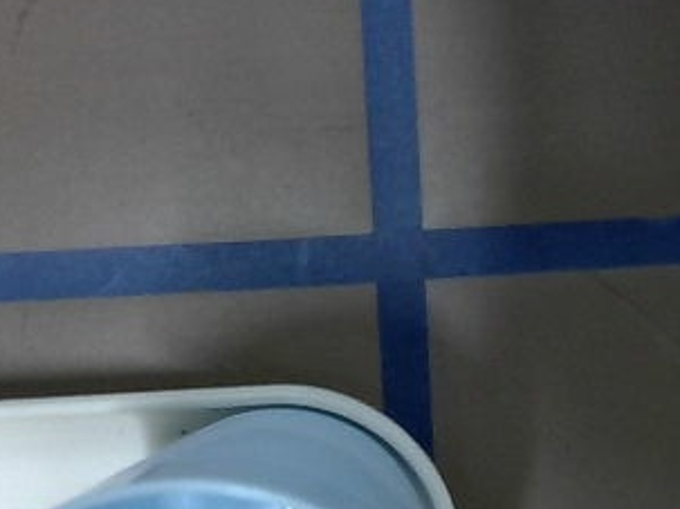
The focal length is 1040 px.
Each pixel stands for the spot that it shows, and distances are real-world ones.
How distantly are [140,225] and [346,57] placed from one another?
53mm

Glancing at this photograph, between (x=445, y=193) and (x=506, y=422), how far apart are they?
4.9 centimetres

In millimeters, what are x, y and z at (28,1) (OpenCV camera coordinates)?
(-60, -48, 211)

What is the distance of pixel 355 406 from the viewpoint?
0.20m

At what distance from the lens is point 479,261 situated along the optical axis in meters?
0.21

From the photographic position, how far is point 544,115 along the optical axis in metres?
0.20

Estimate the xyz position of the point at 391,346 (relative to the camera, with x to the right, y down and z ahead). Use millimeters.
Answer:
(11, 19, 212)

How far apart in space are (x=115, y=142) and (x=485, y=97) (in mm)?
73

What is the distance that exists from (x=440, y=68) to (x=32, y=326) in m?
0.10

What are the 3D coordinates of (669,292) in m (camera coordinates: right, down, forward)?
(0.067, 0.008, 0.206)

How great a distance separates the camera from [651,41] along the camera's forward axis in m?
0.20

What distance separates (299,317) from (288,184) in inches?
1.05

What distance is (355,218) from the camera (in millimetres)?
210

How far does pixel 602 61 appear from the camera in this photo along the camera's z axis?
0.20 m

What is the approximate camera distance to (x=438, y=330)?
8.29 inches

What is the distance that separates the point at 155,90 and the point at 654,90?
0.10 meters

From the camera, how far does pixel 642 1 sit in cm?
20.1

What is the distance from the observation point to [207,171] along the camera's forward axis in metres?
0.21
